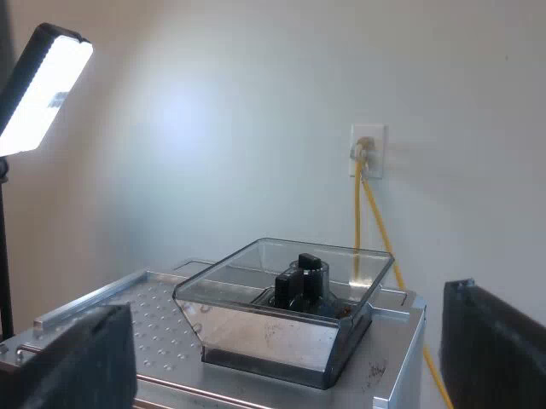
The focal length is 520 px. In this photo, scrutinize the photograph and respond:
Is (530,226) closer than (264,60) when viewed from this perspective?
Yes

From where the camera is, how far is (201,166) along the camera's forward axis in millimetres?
1356

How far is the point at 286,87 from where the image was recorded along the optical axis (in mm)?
1251

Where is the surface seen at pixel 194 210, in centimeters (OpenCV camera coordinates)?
(-23.1, -0.8, 138.5)

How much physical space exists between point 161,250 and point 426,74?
81.8 cm

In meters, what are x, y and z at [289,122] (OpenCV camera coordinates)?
(0.021, -0.223, 1.262)

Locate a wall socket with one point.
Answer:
(367, 151)

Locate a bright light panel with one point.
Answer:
(43, 94)

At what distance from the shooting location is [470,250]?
1.163m

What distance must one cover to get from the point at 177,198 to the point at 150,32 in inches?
16.92

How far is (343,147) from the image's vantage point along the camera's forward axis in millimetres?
1228

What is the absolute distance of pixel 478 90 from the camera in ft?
3.660

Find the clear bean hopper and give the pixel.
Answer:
(290, 308)

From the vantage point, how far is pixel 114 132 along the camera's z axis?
4.650 ft

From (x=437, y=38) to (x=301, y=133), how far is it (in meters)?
0.362

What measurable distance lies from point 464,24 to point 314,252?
835 mm

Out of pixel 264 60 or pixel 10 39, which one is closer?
pixel 264 60

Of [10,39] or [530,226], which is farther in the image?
[10,39]

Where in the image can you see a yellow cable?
(382, 227)

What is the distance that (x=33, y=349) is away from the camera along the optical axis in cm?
39.6

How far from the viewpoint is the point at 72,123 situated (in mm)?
1452
